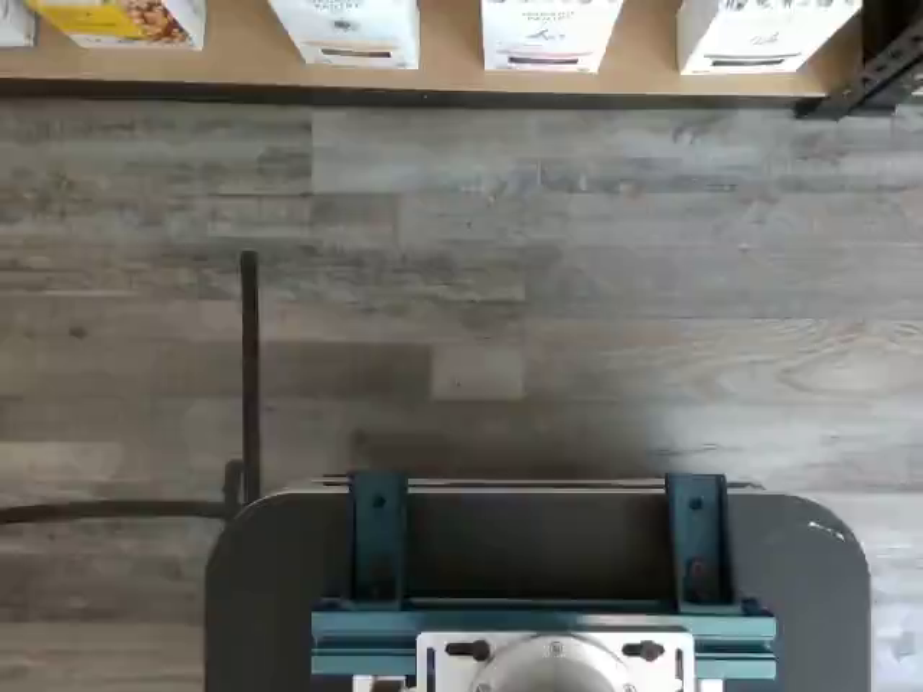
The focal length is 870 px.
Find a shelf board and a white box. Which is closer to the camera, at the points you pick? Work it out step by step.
Shelf board: at (248, 46), depth ≈ 92.7 cm
White box: at (726, 36), depth ≈ 79.6 cm
Depths: 79.6 < 92.7
Closer to the camera: white box
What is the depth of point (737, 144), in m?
0.98
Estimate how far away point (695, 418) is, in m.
0.98
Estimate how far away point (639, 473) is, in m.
0.98
